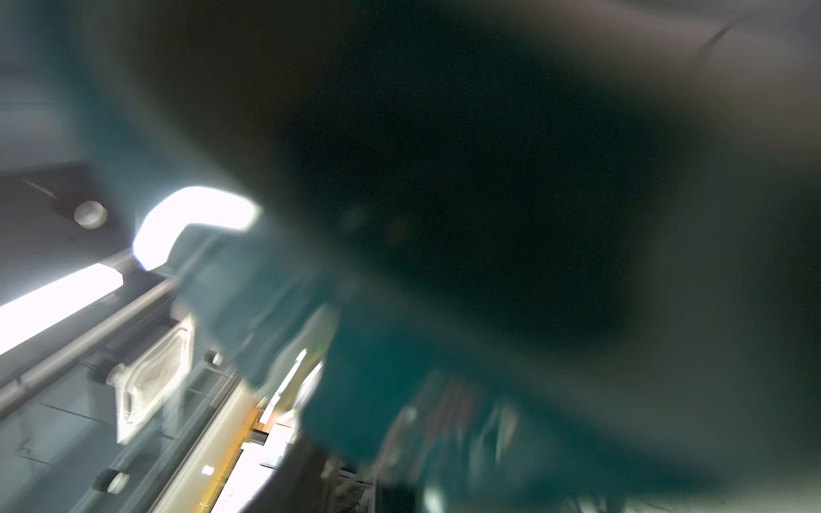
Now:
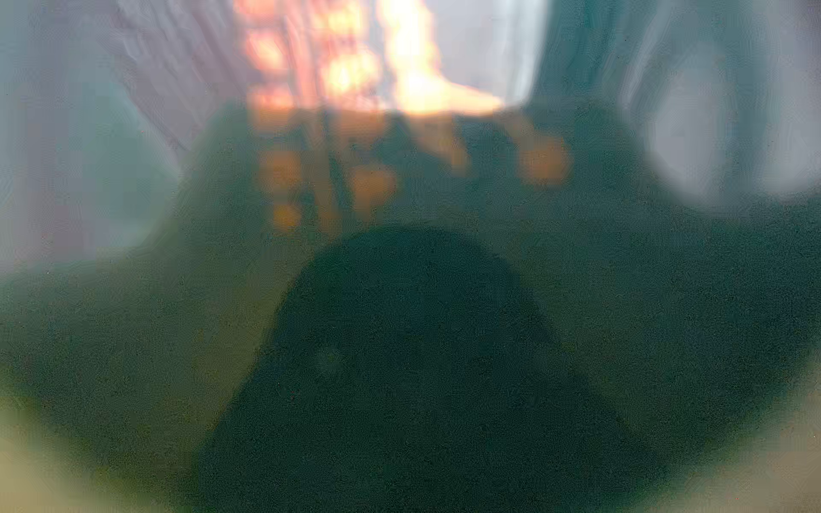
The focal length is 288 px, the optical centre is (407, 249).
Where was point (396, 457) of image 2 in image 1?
on the gripper
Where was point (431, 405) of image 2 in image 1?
moved
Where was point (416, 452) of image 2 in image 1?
on the gripper
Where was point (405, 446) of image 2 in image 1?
on the gripper
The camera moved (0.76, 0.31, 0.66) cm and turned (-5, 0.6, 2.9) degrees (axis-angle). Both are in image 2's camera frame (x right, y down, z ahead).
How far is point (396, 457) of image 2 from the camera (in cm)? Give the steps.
Match in image 1: it moves with the camera, so can't triangulate
Estimated depth ≈ 6.7 cm
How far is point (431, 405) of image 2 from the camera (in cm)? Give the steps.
Match in image 1: it moved, so can't triangulate
Estimated depth ≈ 9.7 cm
